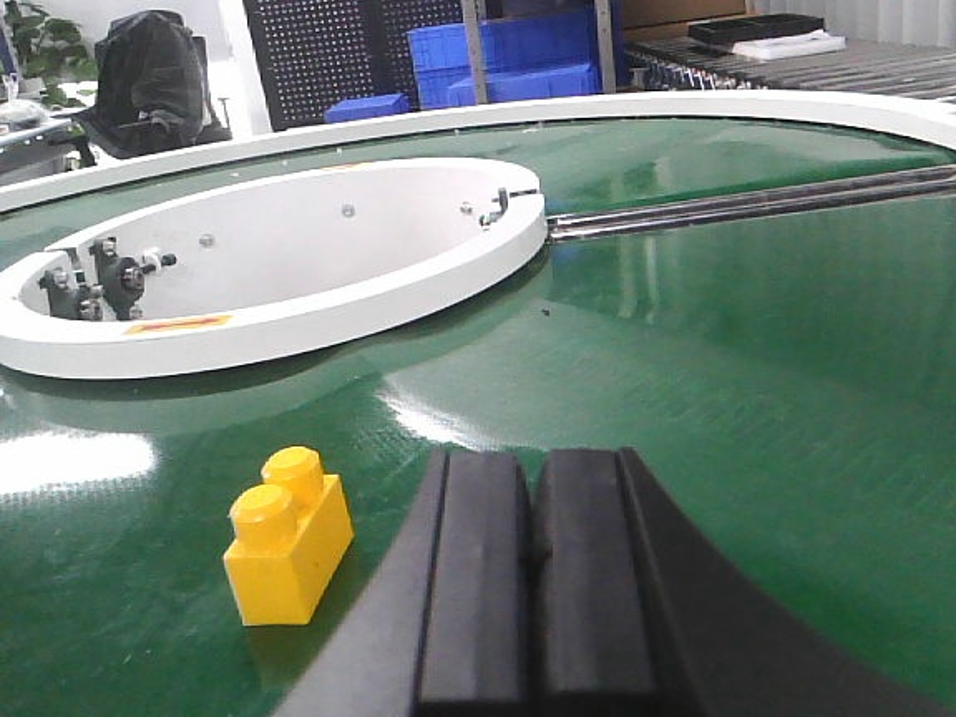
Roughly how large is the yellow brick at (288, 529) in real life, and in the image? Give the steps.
Actual size ≈ 7.8 cm
Edge pixels: (288, 447), (288, 624)
Apparent size = 624 - 447 = 177 px
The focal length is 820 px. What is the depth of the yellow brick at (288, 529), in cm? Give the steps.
Depth = focal length × actual size / apparent size = 820 × 7.8 / 177 = 36.1 cm
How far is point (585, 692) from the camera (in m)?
0.076
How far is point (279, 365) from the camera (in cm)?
63.5
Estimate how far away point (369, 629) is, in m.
0.082
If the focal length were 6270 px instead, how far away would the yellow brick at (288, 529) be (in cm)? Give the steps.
Depth = focal length × actual size / apparent size = 6270 × 7.8 / 177 = 276.3 cm
